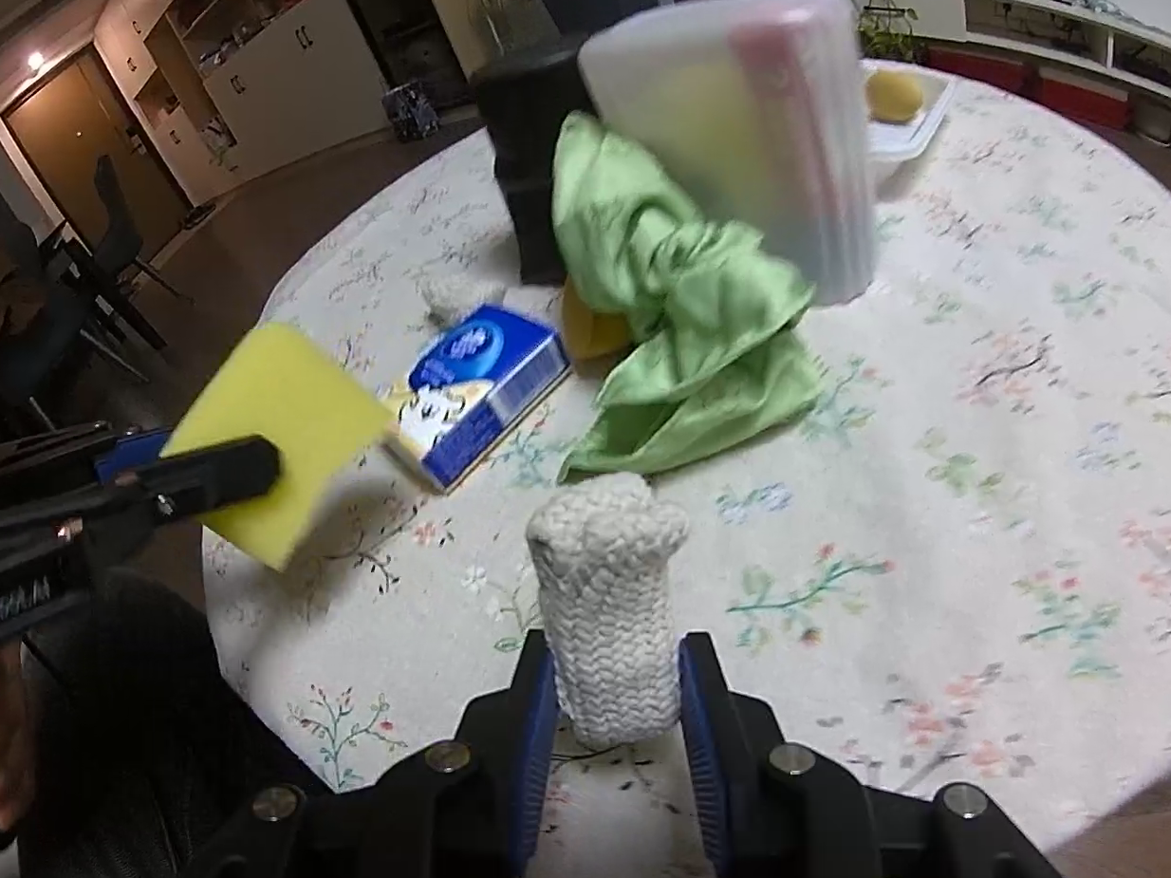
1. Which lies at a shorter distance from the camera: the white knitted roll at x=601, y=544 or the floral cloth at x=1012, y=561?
the white knitted roll
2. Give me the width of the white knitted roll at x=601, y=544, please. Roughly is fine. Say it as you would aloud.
one inch
